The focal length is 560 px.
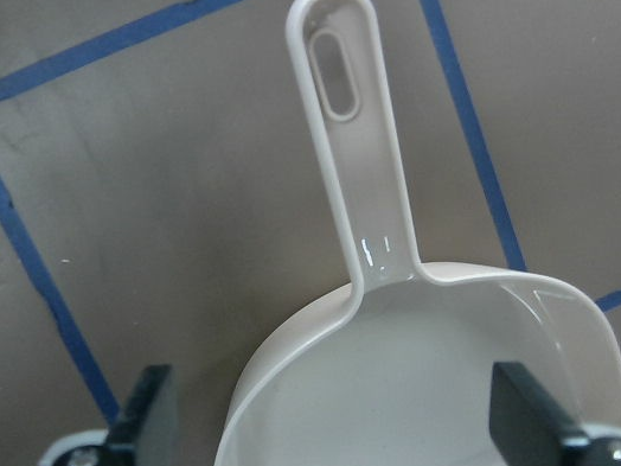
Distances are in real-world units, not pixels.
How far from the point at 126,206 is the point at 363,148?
12.8cm

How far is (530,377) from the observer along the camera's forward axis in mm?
134

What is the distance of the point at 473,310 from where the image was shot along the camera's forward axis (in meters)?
0.319

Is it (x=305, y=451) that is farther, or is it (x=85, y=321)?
(x=305, y=451)

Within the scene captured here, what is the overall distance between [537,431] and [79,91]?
245 millimetres

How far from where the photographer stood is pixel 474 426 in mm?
330

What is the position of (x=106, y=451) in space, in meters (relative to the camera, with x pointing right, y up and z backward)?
(-0.037, -0.040, -0.100)

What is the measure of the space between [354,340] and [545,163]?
0.478ft

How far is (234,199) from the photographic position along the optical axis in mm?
288

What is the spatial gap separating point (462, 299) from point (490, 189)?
0.209 ft

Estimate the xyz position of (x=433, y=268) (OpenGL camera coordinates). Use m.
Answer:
(0.066, -0.019, -0.299)

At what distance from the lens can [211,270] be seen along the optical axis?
291mm

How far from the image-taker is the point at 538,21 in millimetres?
301

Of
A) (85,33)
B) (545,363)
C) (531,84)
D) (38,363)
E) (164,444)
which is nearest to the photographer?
(164,444)

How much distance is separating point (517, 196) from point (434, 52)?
9.2 cm

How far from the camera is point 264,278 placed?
0.297 metres

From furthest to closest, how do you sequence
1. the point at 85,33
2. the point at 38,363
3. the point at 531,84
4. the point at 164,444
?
1. the point at 531,84
2. the point at 38,363
3. the point at 85,33
4. the point at 164,444

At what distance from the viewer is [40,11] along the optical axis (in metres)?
0.258

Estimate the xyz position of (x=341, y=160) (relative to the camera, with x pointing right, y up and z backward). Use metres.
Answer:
(0.013, 0.030, -0.229)

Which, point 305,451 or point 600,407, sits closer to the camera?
point 305,451

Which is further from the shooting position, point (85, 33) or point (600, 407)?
point (600, 407)

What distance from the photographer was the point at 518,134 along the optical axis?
12.15 inches

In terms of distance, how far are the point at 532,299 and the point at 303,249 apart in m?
0.135
